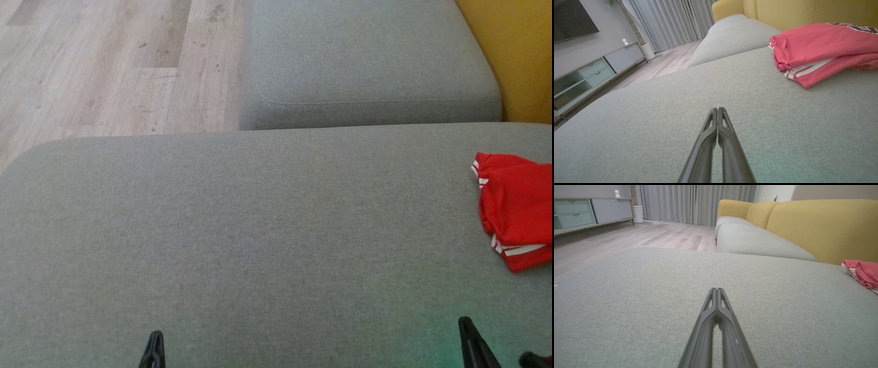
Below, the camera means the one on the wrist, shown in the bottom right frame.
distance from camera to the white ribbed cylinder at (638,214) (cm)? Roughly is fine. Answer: 270 centimeters
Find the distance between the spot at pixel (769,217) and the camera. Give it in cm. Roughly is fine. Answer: 157 centimeters
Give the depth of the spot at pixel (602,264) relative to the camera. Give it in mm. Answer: 320 millimeters
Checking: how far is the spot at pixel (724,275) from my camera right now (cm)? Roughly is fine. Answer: 30 centimeters
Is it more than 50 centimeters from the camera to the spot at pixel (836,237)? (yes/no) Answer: yes
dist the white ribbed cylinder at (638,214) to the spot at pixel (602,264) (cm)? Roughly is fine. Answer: 315 centimeters
